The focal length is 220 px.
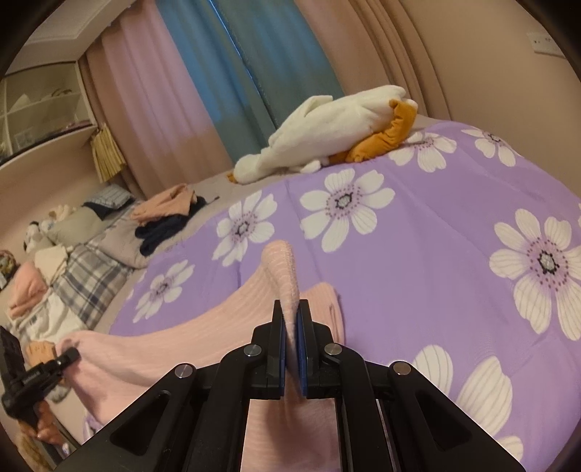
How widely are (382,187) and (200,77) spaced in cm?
139.0

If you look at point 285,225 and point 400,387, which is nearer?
point 400,387

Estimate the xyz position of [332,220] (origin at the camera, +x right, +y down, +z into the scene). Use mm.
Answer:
(93, -62, 483)

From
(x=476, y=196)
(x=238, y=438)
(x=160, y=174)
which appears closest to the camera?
(x=238, y=438)

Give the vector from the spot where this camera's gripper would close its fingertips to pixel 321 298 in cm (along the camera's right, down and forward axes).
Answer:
(4.3, 3.2, 17.4)

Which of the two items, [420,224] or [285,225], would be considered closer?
[420,224]

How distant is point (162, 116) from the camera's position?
118.0cm

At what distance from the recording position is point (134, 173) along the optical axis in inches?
54.02

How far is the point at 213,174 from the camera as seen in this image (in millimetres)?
1436

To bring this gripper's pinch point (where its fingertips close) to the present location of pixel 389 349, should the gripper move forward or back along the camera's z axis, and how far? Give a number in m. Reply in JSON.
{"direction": "forward", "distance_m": 0.097}

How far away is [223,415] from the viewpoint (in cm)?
4.6

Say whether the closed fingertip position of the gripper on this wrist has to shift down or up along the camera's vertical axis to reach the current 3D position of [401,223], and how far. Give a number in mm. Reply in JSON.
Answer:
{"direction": "up", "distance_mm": 85}

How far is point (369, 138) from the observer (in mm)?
561

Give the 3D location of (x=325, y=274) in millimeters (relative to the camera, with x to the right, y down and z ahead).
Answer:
(62, 44, 385)

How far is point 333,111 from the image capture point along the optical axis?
54.5 cm

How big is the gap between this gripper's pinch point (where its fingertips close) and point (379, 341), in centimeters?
17.3

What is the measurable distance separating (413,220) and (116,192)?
1.733 metres

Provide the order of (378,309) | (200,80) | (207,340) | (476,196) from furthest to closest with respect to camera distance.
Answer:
1. (200,80)
2. (476,196)
3. (378,309)
4. (207,340)

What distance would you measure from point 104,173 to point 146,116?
22.05 inches

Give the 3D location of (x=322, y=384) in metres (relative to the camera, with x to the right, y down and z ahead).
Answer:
(0.011, 0.045, 0.064)

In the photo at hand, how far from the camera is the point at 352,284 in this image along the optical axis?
33.9 cm

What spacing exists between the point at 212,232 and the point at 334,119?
51.5 cm

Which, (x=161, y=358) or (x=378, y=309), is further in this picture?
(x=378, y=309)

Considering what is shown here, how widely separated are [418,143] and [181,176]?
4.912 feet

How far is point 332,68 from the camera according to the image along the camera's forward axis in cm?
100.5

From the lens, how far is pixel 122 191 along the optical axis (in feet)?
4.180

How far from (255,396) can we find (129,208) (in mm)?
1540
